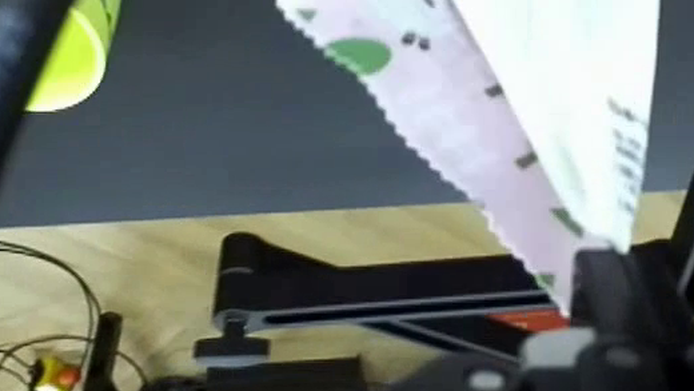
Say the depth of pixel column 12, row 251. In inches, please.
80.2 inches
Determine whether pixel column 686, row 232 is located at a distance greater than 10 inches from the camera.
yes
Please tell me whether pixel column 128, row 328 or pixel column 597, row 279 is farther from the camera.
pixel column 128, row 328
